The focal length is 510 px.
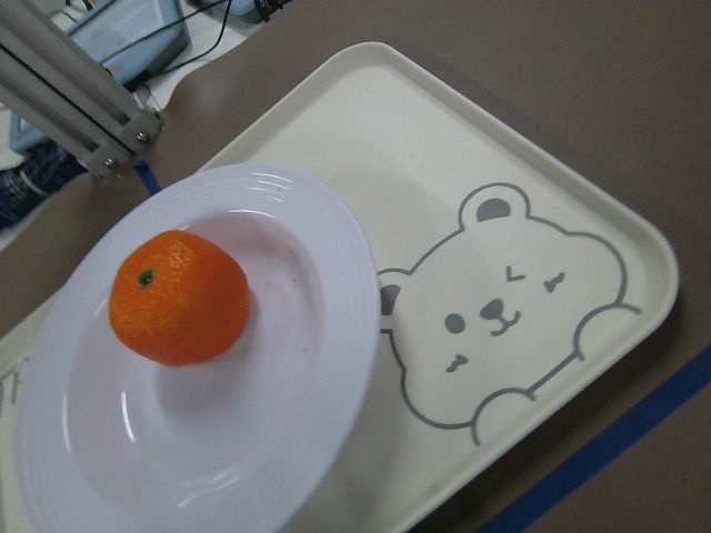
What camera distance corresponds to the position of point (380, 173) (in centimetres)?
30.3

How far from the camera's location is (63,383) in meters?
0.283

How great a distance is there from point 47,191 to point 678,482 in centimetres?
66.5

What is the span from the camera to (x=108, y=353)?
298mm

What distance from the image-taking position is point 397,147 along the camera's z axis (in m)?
0.307

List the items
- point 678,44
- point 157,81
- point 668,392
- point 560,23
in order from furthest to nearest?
point 157,81
point 560,23
point 678,44
point 668,392

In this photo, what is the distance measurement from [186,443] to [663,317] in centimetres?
23.4

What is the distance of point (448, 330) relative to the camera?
242 mm

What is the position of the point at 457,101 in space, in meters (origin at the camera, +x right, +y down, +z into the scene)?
(0.057, -0.093, 0.292)

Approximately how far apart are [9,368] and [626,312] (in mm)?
388

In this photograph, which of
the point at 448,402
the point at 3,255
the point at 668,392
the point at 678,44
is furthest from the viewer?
the point at 3,255

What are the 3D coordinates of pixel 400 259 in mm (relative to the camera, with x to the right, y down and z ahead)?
(23, -3, 271)

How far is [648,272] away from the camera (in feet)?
0.705

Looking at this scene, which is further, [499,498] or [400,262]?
[400,262]

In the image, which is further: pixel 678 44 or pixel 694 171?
pixel 678 44

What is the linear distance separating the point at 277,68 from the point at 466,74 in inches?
6.07

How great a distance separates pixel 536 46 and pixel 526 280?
0.150m

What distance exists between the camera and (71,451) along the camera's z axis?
0.262m

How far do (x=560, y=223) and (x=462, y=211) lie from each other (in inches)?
1.92

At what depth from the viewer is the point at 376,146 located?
1.031 ft

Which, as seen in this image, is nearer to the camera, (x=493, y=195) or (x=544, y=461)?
(x=544, y=461)

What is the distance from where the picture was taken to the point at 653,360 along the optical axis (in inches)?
8.06

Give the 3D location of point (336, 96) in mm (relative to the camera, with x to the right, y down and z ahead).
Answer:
(-14, -115, 349)
